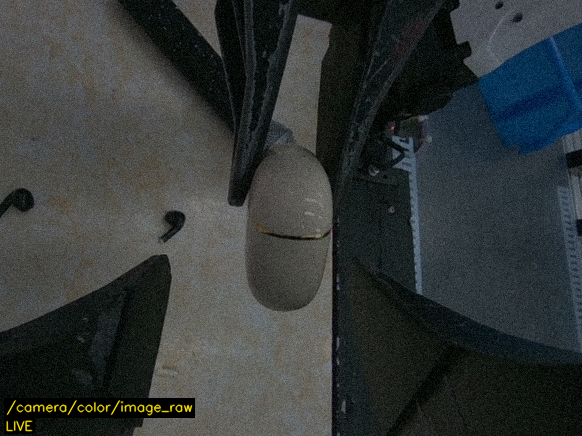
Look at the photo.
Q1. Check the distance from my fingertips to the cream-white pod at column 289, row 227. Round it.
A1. around 6 centimeters

